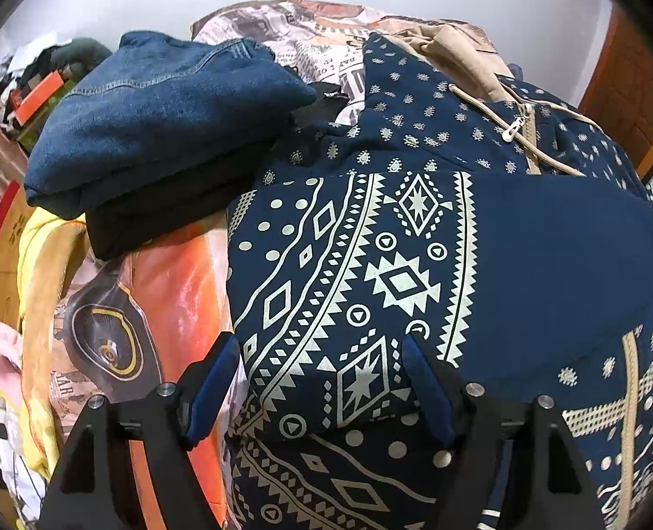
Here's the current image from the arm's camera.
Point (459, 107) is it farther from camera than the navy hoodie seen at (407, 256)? yes
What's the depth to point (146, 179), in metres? 0.155 m
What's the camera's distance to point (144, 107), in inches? 4.5 in
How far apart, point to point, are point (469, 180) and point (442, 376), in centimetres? 13.7 cm
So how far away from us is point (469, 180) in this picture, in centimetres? 15.7 cm
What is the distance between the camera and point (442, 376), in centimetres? 7.8 cm
